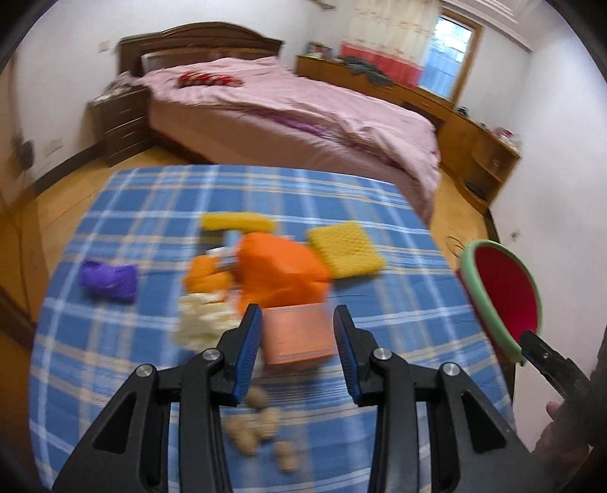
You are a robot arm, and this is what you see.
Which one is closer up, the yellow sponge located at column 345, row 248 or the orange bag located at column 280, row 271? the orange bag
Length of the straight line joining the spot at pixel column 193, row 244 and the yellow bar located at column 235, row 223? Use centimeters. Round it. 6 centimeters
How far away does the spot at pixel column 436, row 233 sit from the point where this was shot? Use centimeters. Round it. 141 centimeters
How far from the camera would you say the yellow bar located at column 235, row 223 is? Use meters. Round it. 0.23 meters
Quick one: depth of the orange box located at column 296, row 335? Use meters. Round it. 0.16 meters
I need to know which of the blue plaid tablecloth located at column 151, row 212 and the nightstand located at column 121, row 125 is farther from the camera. the nightstand
